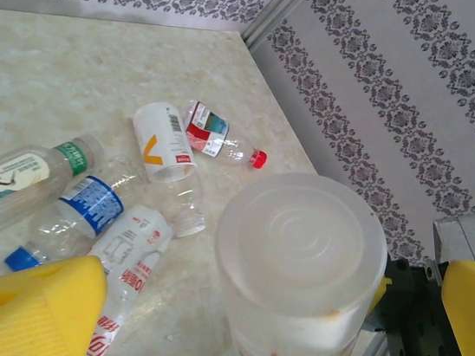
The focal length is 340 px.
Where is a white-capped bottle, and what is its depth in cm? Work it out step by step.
Location: (37, 173)
Endpoints: (29, 145), (57, 197)
Size in the image = sqrt((57 - 29)^2 + (197 - 145)^2) = 59 px
Actual size ≈ 6.1 cm
Depth = focal length * actual size / size in the image = 340 * 6.1 / 59 = 35.2 cm
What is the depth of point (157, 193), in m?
0.481
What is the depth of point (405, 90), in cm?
64.9
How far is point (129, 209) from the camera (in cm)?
44.3
